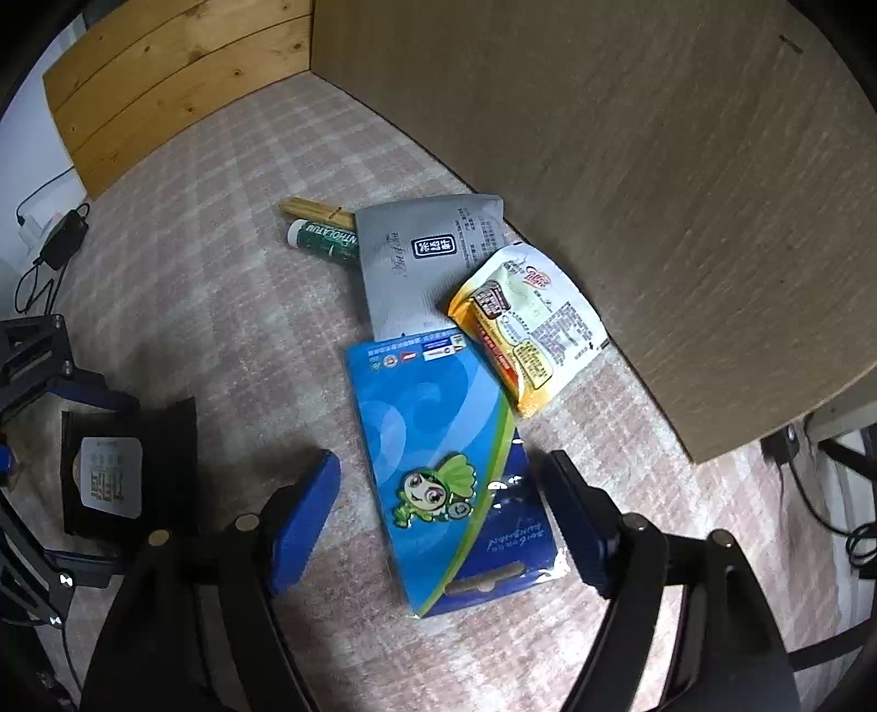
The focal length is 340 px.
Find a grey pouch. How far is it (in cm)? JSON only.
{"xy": [422, 263], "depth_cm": 13.3}
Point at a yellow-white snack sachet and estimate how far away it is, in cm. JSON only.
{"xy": [527, 323], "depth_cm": 12.8}
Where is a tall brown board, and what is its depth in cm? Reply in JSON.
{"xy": [631, 165], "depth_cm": 9.2}
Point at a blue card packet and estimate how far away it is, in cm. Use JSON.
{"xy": [439, 460], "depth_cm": 11.4}
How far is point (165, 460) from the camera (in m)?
0.105
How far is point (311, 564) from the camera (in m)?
0.104
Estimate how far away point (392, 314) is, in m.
0.128
